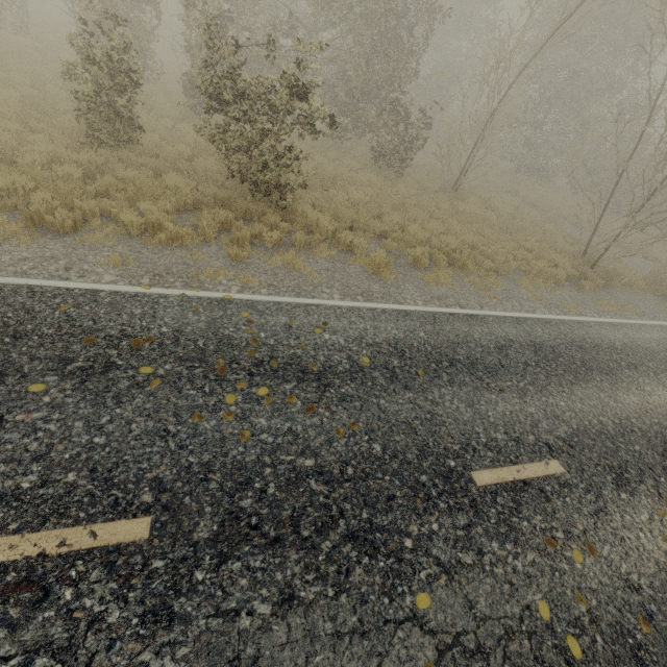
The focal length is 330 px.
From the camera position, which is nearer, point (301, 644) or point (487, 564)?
point (301, 644)

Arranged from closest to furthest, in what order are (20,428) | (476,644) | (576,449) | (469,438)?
1. (476,644)
2. (20,428)
3. (469,438)
4. (576,449)

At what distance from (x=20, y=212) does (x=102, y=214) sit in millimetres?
1289

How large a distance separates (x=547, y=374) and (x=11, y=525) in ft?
24.5

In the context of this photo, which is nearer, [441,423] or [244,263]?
[441,423]

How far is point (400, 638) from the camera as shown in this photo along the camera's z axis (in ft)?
8.95

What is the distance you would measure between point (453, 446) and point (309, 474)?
1.99m

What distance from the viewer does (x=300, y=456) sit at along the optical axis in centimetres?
369

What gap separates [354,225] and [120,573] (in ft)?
31.0

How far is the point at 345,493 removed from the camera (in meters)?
3.50

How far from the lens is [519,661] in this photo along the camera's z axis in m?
2.82

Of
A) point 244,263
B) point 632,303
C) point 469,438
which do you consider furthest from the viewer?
point 632,303

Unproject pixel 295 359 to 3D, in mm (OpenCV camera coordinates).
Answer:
(-555, 372, 4863)

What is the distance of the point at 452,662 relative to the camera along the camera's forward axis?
2.70 meters

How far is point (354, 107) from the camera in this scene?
15.8 meters

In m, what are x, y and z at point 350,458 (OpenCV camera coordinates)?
(0.20, 1.43, 3.84)

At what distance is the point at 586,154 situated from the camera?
81.8 feet

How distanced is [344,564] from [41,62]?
21.8 metres

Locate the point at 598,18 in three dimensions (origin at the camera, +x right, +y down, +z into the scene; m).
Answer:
(13.91, -16.53, 17.48)

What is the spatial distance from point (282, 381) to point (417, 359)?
7.83 feet

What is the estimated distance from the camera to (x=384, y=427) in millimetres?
4289

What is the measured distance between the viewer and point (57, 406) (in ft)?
11.3

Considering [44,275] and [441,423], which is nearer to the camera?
[441,423]
